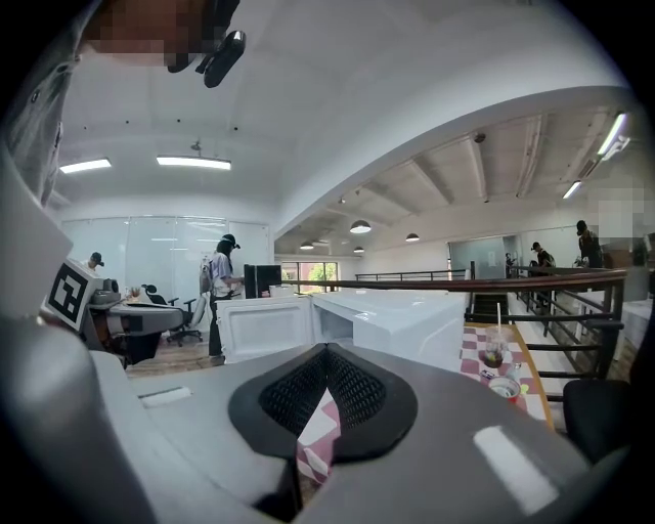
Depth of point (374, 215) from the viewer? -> 556 centimetres
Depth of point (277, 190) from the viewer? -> 359 centimetres
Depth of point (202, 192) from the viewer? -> 262 centimetres
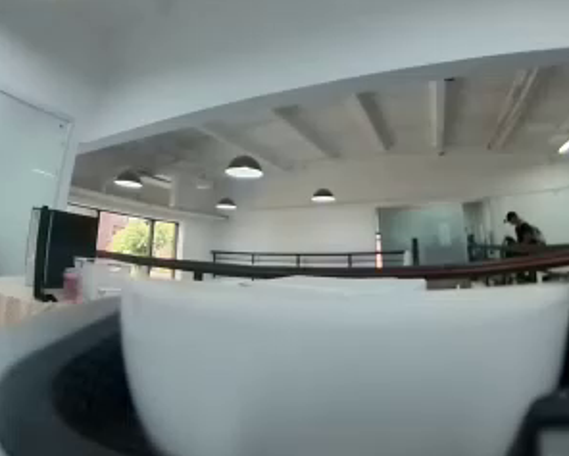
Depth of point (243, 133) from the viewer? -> 570 centimetres
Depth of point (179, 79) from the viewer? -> 230 centimetres
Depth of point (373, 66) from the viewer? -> 147 centimetres
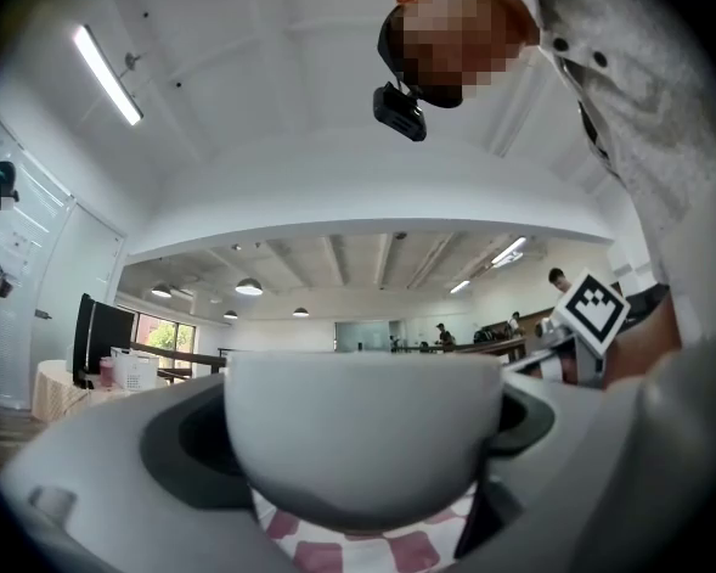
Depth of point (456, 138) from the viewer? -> 189 centimetres
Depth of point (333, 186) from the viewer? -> 161 centimetres
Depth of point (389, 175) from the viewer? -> 164 centimetres
